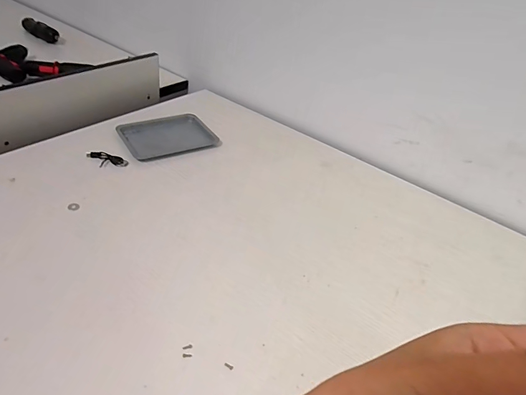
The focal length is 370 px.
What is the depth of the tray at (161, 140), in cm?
72.6
